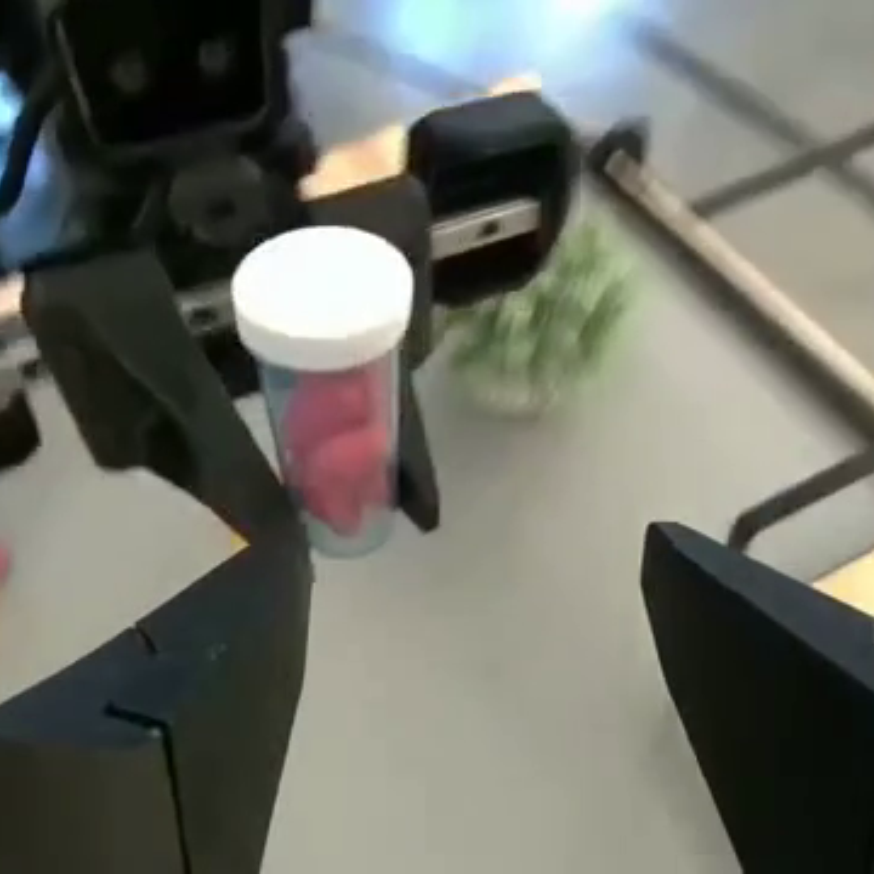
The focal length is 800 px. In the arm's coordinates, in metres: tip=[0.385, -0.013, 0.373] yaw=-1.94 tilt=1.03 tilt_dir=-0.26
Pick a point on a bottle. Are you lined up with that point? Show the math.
Bottle: at (333, 387)
Going straight down, the gripper lands: below the image
Gap right in the image ≈ -0.019 m
Gap up in the image ≈ 0.023 m
Image right, in the arm's axes = (cos(yaw), sin(yaw)) = (cos(-1.94), sin(-1.94)) = (-0.361, -0.933)
Image up, in the arm's axes = (-sin(yaw), cos(yaw)) = (0.933, -0.361)
Move = gap right * image right + gap up * image up = -0.019 * (-0.361, -0.933) + 0.023 * (0.933, -0.361) = (0.028, 0.009) m
Target = tip + move = (0.385, -0.013) + (0.028, 0.009) = (0.413, -0.004) m
Distance to move = sqrt(0.028^2 + 0.009^2) = 0.029 m
Lined up (within 0.02 m)? 0.029 >= 0.02, so no
